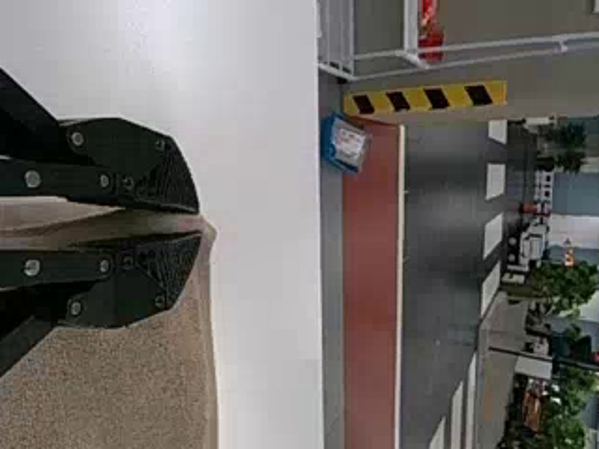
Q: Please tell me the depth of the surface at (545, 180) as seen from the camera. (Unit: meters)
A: 12.896 meters
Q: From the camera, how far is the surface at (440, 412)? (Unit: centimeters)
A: 438.1 centimeters
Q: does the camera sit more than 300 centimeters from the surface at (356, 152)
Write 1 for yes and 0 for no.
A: 0
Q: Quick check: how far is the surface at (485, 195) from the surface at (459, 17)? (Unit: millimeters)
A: 4705 millimeters
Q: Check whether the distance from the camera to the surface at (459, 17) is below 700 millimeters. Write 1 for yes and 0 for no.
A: 0
